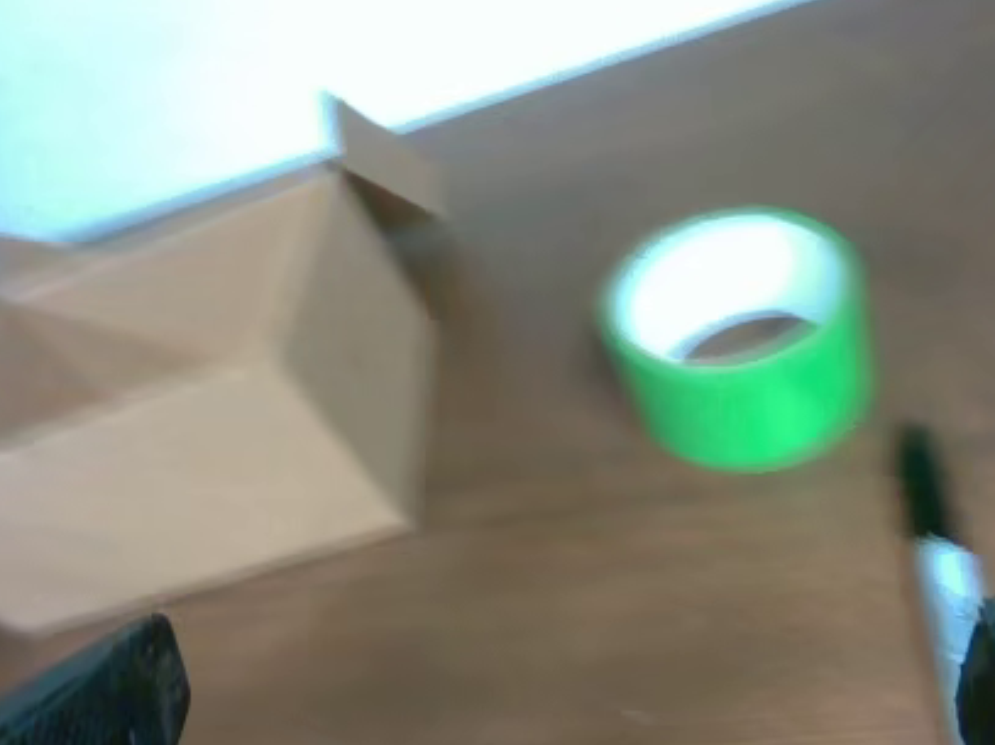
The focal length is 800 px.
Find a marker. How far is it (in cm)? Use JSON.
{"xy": [942, 563], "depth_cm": 23.6}
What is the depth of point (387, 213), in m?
0.447
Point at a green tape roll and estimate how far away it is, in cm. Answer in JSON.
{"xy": [746, 414], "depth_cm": 26.9}
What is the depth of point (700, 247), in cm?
32.0
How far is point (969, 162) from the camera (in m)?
0.369
